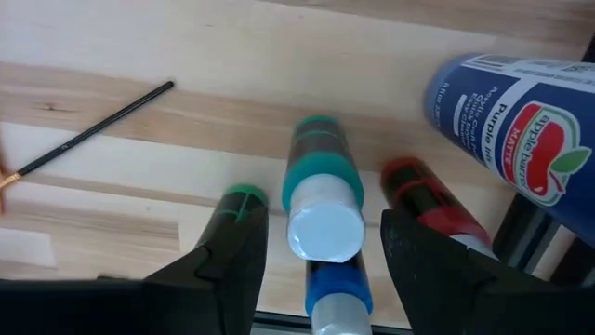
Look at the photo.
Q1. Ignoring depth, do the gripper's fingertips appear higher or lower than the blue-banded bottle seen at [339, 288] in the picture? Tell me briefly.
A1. In the picture, the gripper's fingertips appear higher than the blue-banded bottle seen at [339, 288].

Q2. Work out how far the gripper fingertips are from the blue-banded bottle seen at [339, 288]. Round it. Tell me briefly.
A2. It's 5 centimeters.

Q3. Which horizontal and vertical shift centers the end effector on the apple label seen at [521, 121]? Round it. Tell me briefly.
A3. I'd say 6 centimeters right and 4 centimeters up.

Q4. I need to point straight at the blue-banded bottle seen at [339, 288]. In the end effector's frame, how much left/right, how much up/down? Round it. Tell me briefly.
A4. Go 1 centimeter right and 5 centimeters down.

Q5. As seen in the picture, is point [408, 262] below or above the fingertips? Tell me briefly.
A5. Point [408, 262] appears below the fingertips in the picture.

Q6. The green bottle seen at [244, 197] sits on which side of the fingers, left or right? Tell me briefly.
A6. Left for the green bottle seen at [244, 197].

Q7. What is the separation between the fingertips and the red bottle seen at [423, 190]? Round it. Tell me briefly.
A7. Approximately 7 centimeters.

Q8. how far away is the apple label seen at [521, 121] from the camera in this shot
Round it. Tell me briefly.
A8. It's roughly 10 centimeters from the lens.

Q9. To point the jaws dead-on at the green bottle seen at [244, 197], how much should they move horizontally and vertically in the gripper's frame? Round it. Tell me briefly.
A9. The gripper should go 5 centimeters left and 3 centimeters down.

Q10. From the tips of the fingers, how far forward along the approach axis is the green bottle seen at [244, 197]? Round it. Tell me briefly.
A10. Something like 8 centimeters.

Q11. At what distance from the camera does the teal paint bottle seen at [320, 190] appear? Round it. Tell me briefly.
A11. Its depth is about 10 centimeters.

